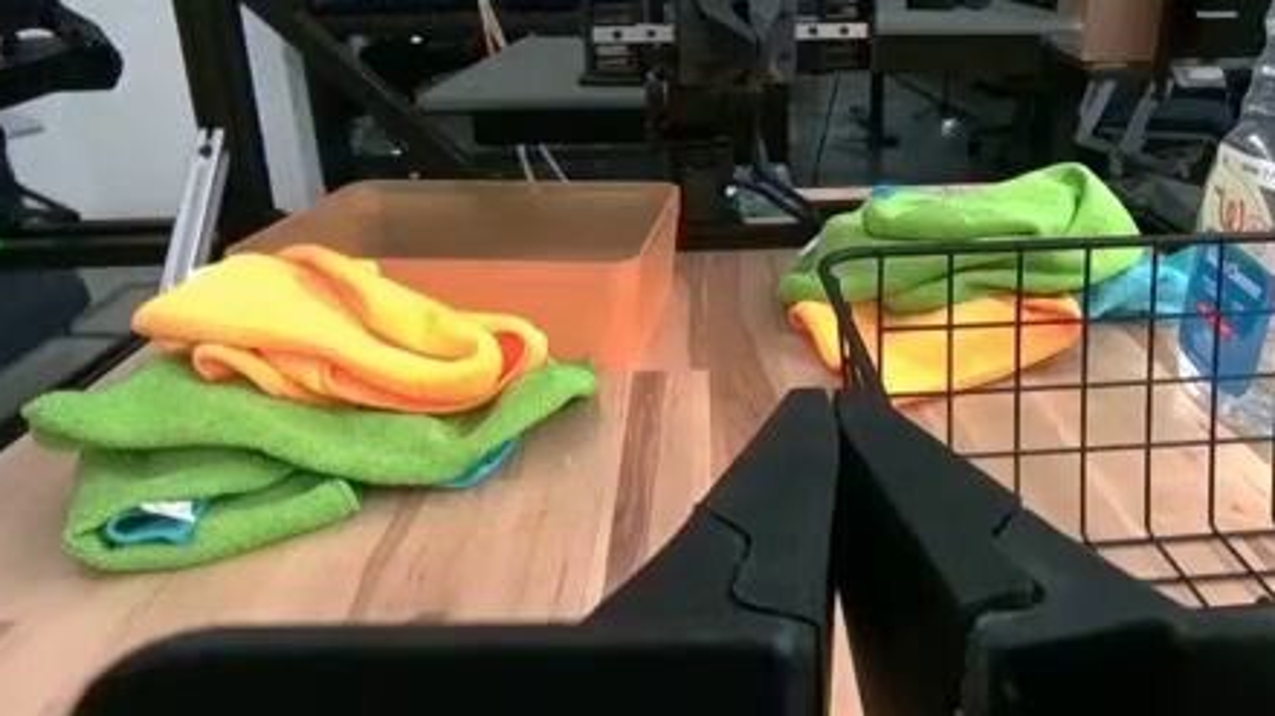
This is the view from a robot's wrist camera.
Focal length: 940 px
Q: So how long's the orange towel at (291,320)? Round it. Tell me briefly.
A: Measured end to end, the orange towel at (291,320) is approximately 17 cm.
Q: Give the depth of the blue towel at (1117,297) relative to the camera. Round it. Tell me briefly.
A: From the lens, the blue towel at (1117,297) is about 60 cm away.
